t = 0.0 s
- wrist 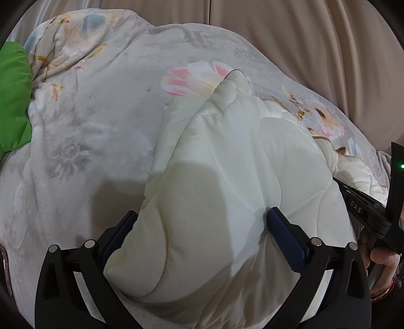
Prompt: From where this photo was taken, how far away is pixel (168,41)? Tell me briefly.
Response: About 29 centimeters from the camera.

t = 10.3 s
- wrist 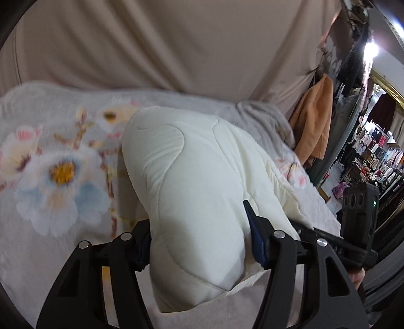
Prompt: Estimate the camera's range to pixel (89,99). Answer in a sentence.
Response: It's 36 centimeters away.

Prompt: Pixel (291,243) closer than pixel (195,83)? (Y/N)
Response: Y

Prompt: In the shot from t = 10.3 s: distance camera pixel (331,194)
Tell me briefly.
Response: Looks like 237 centimeters.

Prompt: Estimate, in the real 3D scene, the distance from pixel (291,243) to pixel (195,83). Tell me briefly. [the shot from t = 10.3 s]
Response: Best guess: 57 centimeters.

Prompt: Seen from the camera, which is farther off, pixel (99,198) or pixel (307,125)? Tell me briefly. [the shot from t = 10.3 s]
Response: Pixel (307,125).

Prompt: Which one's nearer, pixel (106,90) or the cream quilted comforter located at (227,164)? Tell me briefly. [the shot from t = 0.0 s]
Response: The cream quilted comforter located at (227,164), it seems.

